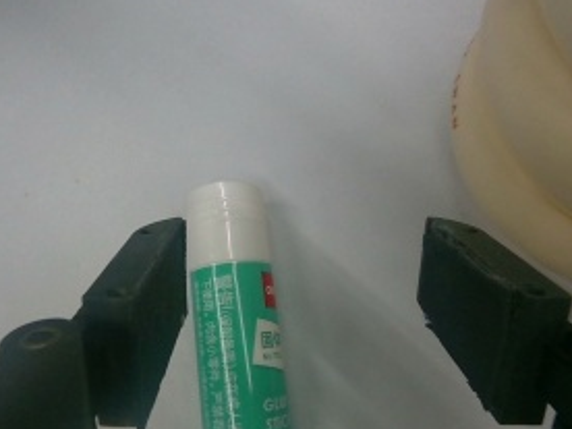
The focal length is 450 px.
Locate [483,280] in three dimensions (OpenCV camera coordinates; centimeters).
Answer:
(3.3, 1.1, 7.8)

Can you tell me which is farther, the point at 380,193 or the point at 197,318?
the point at 380,193

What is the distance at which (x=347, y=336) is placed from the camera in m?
0.14

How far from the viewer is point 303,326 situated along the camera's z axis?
0.15m

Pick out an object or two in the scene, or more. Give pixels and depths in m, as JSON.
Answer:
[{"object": "glue stick", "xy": [241, 326], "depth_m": 0.123}]

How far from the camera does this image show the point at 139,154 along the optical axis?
6.71 inches

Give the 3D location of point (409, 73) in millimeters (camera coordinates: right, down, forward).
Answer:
(43, -50, 163)

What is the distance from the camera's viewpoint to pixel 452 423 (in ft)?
0.43

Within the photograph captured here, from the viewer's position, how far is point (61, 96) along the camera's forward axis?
0.18 meters

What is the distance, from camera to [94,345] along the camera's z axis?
6.5 centimetres

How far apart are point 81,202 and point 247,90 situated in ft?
0.25

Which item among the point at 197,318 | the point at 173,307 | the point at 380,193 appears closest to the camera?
the point at 173,307

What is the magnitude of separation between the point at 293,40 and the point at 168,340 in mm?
131

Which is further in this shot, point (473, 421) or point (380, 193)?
point (380, 193)

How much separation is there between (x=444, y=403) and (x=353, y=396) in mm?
27

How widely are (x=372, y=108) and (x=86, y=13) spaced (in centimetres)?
13.1

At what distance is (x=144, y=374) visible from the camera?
2.64 inches

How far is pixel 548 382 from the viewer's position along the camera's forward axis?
0.07 m
